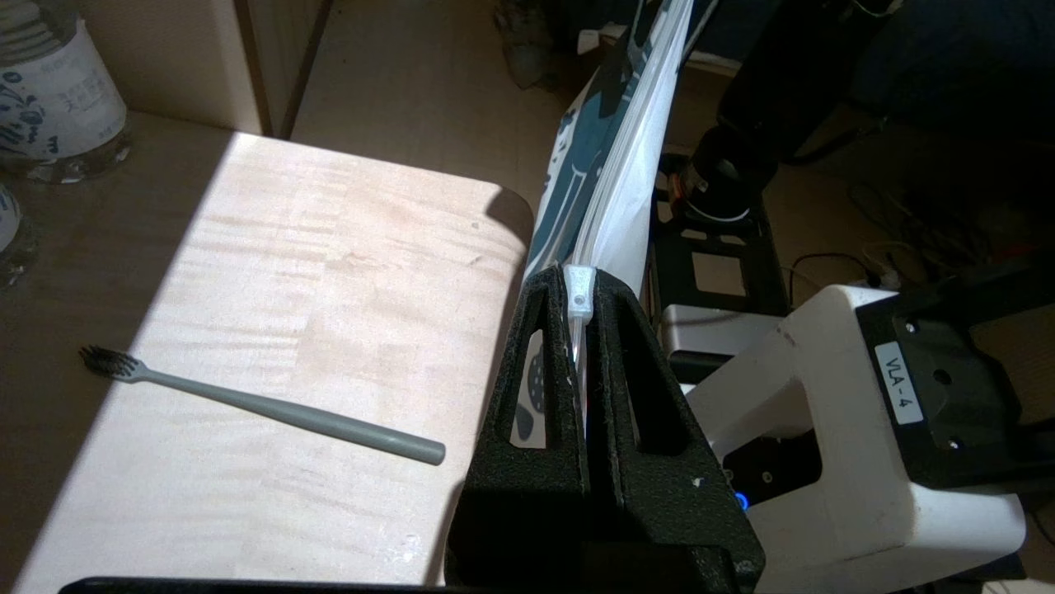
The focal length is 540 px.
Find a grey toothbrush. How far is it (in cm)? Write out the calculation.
Pixel: (263, 404)
Endpoints: (80, 355), (445, 453)
Apparent span = sqrt((445 - 80)^2 + (453 - 355)^2) = 378 px
Real span ≈ 18.0 cm
Distance = focal length * real span / apparent span = 540 * 18.0 / 378 = 25.7 cm
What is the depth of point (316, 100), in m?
1.390
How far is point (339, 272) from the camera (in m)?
0.321
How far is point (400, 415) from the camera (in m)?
0.287
